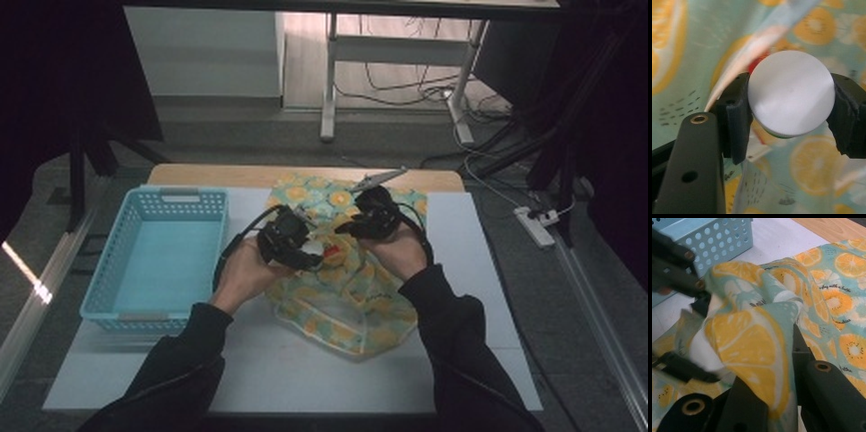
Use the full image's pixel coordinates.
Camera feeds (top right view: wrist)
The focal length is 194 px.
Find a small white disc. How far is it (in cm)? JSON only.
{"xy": [791, 93], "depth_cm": 9.3}
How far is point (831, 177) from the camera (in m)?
0.167
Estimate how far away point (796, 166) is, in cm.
17.1
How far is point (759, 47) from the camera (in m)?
0.202
